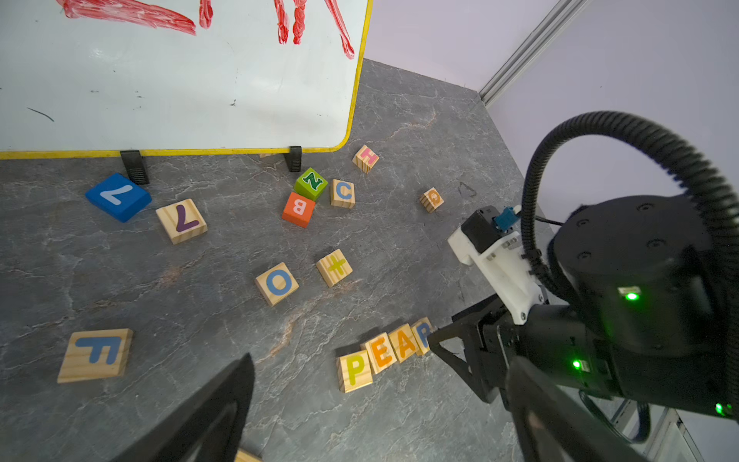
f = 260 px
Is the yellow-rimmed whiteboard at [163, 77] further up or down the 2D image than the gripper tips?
Up
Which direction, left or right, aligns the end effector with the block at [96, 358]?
Left
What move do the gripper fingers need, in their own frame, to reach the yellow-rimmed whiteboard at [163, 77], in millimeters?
181 millimeters to the left, 95 millimeters up, 192 millimeters forward
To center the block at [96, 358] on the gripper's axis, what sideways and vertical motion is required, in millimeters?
195 millimeters to the left, 72 millimeters down
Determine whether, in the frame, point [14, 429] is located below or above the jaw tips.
Below
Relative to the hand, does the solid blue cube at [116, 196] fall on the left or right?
Left
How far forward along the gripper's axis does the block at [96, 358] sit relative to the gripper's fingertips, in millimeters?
62 millimeters
